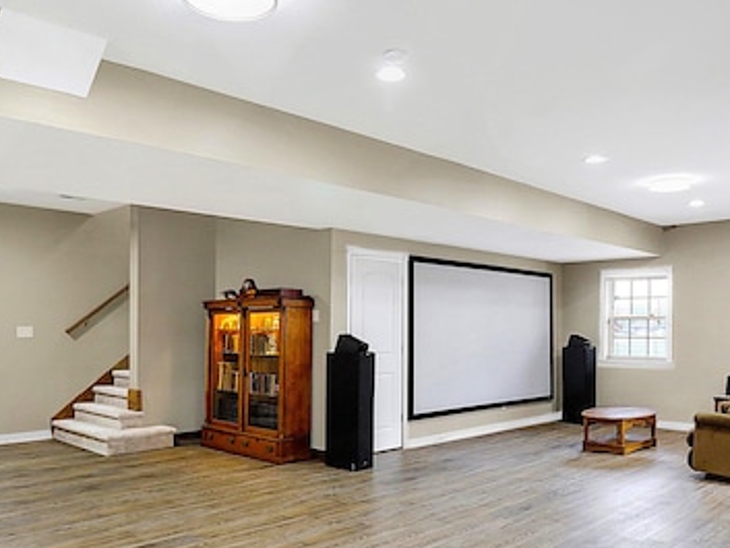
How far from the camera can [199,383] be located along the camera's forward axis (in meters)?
7.98

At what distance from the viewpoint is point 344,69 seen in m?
3.52

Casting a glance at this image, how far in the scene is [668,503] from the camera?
4877mm

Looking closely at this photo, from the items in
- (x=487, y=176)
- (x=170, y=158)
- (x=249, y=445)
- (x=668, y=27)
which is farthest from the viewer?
(x=249, y=445)

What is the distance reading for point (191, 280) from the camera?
7926 millimetres

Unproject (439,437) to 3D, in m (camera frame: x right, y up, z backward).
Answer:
(0.88, -1.94, -7.60)

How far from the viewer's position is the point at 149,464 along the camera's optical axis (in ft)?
21.0

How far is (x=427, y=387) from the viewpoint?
751cm

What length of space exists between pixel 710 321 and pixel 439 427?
3.77 m

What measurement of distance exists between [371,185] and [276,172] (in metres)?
0.80

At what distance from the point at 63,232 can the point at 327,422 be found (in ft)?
13.6

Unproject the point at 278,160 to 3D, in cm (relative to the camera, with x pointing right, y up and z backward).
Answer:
(-54, 70, -418)

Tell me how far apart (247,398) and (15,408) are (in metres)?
2.81

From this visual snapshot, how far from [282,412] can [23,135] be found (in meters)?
3.87

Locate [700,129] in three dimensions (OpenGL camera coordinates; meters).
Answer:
(2.26, 0.96, -4.45)

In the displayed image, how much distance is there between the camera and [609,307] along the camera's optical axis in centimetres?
930

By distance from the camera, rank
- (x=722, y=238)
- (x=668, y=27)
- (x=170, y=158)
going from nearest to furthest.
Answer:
1. (x=668, y=27)
2. (x=170, y=158)
3. (x=722, y=238)

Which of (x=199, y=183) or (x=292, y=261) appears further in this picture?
(x=292, y=261)

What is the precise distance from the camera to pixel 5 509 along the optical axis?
4762 mm

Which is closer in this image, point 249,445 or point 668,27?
point 668,27

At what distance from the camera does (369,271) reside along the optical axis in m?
7.01

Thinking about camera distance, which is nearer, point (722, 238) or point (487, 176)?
point (487, 176)

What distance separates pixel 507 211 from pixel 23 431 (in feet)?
19.6
